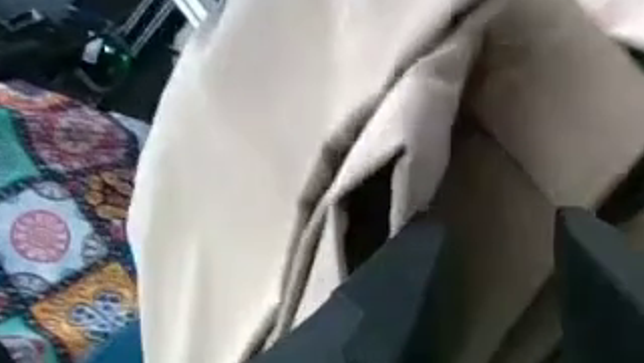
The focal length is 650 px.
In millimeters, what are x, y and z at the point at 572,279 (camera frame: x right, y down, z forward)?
(35, 14, 89)

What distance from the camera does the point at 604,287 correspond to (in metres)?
0.078

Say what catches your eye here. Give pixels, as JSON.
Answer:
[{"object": "trousers", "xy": [335, 115]}]

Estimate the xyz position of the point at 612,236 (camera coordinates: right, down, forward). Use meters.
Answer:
(0.042, 0.008, 0.090)

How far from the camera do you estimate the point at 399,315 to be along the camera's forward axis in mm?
71

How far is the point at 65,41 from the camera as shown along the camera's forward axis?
27.50 inches

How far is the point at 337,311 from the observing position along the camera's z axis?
0.237 ft

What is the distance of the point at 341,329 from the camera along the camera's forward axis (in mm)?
68

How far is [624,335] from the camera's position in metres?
0.073

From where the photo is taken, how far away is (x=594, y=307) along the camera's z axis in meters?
0.082

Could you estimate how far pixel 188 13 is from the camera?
20.11 inches
